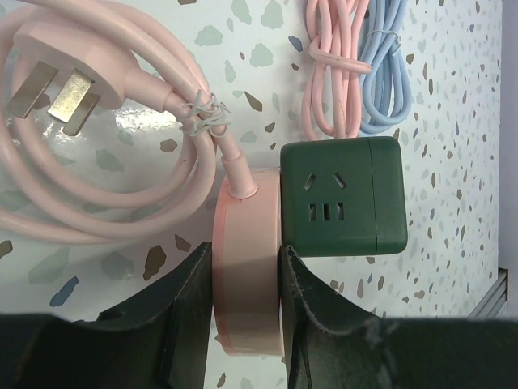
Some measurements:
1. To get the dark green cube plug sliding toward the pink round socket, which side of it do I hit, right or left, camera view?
right
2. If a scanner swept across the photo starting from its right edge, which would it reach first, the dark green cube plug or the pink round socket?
the dark green cube plug
